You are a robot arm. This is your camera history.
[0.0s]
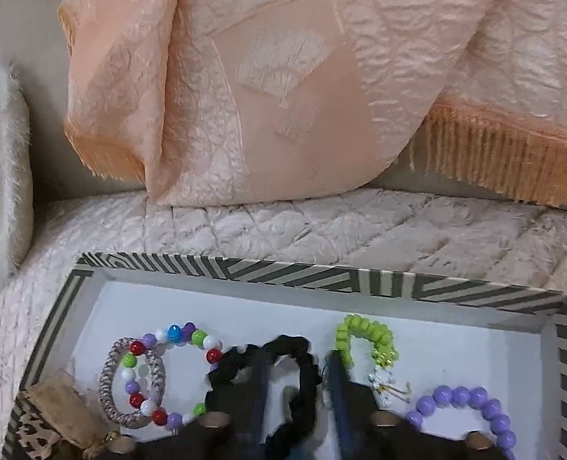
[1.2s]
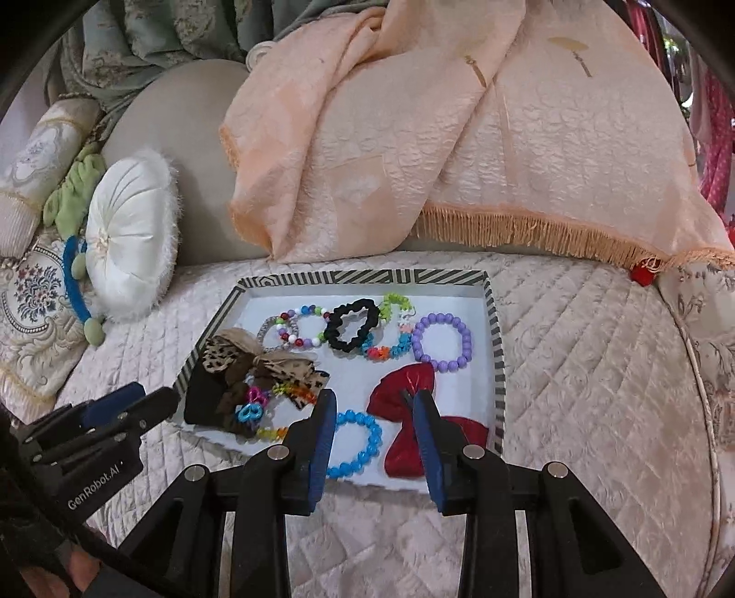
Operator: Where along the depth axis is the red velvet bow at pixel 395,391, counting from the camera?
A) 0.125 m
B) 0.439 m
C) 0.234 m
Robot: C)
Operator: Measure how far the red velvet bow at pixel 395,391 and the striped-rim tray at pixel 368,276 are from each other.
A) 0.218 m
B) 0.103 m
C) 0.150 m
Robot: C)
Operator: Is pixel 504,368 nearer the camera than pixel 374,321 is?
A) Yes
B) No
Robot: A)
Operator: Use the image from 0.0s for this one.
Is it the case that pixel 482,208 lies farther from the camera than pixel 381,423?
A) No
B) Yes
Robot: B)
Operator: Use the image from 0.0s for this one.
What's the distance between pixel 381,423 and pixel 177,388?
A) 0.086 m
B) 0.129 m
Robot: B)
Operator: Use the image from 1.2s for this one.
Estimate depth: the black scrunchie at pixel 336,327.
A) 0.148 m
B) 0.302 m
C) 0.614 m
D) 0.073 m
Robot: B)
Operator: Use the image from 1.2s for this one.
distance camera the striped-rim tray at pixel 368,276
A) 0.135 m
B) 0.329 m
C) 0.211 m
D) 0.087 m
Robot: B)
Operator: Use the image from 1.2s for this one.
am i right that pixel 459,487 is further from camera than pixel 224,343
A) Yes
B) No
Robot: B)
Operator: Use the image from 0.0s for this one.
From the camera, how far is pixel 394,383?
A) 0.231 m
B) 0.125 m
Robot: B)
